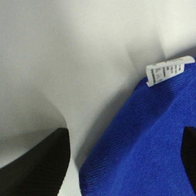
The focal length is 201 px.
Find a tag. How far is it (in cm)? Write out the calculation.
Location: (168, 69)
Opposite edges: (147, 76), (193, 57)
Apparent size = √((193 - 147)² + (76 - 57)²) = 50 px
Actual size ≈ 3.1 cm
Depth = focal length · actual size / apparent size = 201 · 3.1 / 50 = 12.5 cm
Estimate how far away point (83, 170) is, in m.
0.123
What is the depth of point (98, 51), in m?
0.124
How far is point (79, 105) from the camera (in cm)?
12.6
